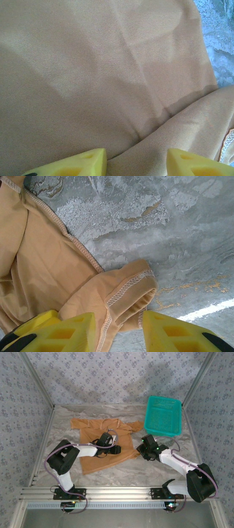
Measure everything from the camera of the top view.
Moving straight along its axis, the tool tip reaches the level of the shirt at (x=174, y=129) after 2.0 centimetres.
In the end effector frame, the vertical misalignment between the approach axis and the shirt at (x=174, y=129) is 0.5 centimetres up.
